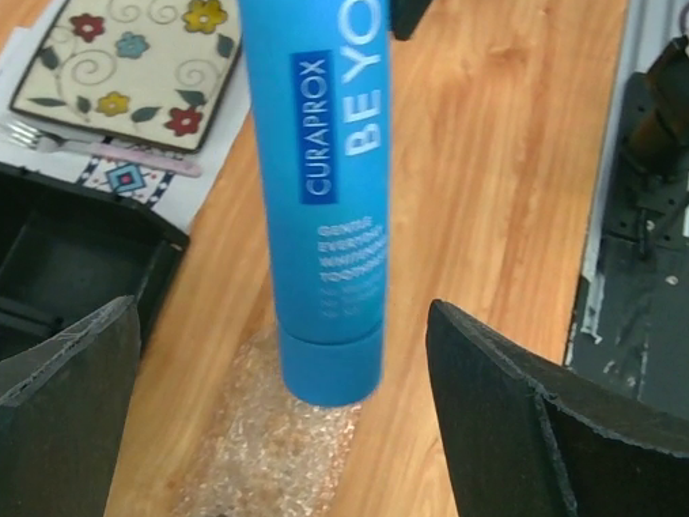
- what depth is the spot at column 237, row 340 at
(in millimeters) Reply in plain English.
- The z-distance from the camera to the spot at column 237, row 340 is 518 mm.
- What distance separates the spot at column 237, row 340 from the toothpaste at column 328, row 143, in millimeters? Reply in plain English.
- The Euclidean distance from the spot at column 237, row 340 to the toothpaste at column 328, row 143 measures 419 mm.
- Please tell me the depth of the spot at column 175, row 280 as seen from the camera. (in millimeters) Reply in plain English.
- Along the camera's viewing axis, the spot at column 175, row 280 is 534 mm out.
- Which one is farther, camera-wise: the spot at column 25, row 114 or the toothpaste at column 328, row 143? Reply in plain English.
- Seen from the camera, of the spot at column 25, row 114 and the toothpaste at column 328, row 143 the further one is the spot at column 25, row 114.
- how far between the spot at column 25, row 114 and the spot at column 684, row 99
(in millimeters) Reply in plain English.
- The distance from the spot at column 25, row 114 to the spot at column 684, row 99 is 605 mm.
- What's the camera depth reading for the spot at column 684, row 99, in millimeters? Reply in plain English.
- The image puts the spot at column 684, row 99 at a depth of 493 mm.
